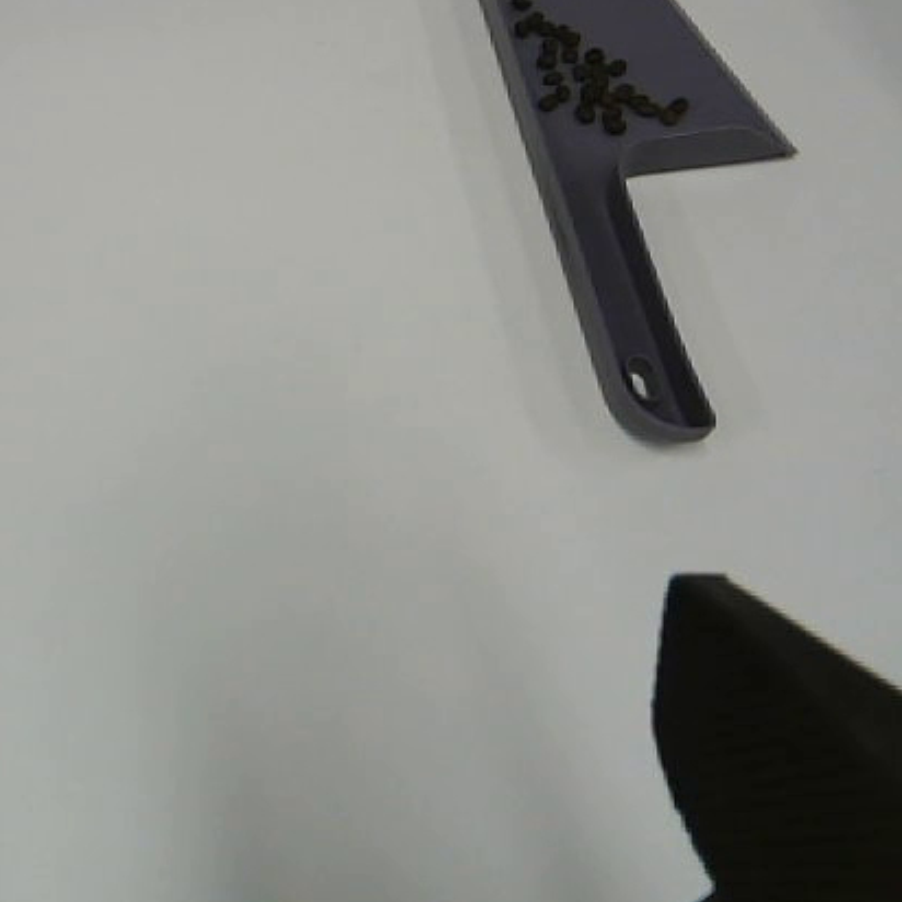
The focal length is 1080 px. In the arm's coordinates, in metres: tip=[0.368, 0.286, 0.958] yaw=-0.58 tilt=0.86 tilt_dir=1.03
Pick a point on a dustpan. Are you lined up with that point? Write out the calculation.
Dustpan: at (609, 31)
Spot straight below the gripper: (322, 857)
Error right in the picture ≈ 0.131 m
Error up in the picture ≈ 0.345 m
Picture right, in the arm's axes = (cos(yaw), sin(yaw)) = (cos(-0.58), sin(-0.58)) = (0.836, -0.548)
Picture up, in the arm's axes = (-sin(yaw), cos(yaw)) = (0.548, 0.836)
Move = error right × picture right + error up × picture up = 0.131 × (0.836, -0.548) + 0.345 × (0.548, 0.836) = (0.299, 0.217) m
Target = tip + move = (0.368, 0.286) + (0.299, 0.217) = (0.667, 0.503) m
Distance to move = √(0.299² + 0.217²) = 0.369 m
Lined up (within 0.02 m)? 0.369 ≥ 0.02, so no
